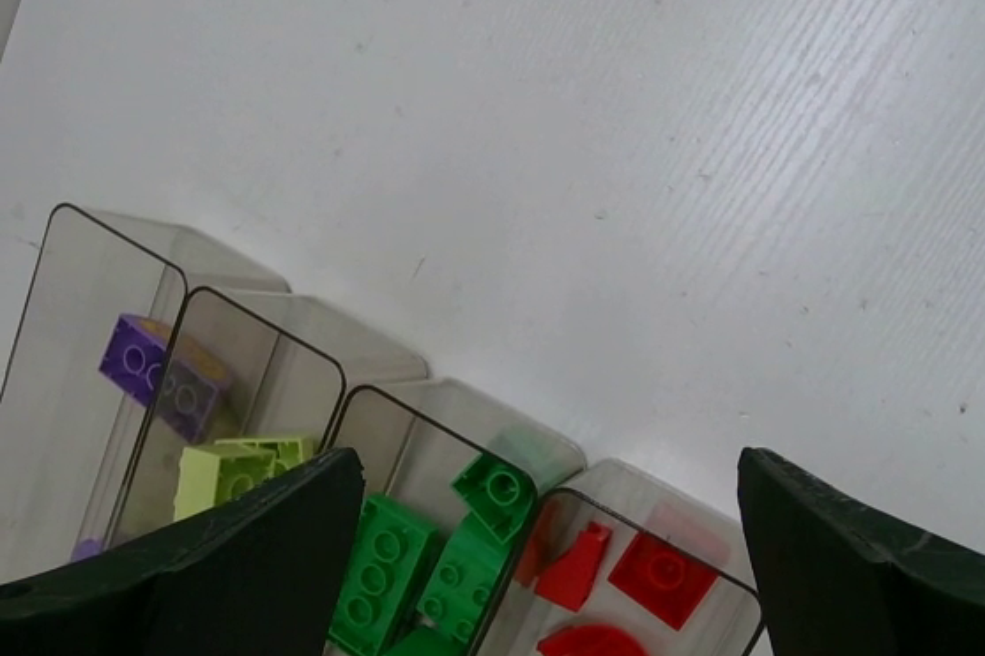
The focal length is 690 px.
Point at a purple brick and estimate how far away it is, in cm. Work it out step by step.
Pixel: (135, 352)
Edge pixels: (123, 389), (151, 320)
Apparent size = √((151 − 123)² + (389 − 320)²) = 74 px
True size ≈ 3.5 cm
Depth = focal length × true size ÷ apparent size = 690 × 3.5 ÷ 74 = 32.6 cm
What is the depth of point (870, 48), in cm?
23.5
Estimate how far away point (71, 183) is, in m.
0.351
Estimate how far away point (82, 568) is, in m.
0.086
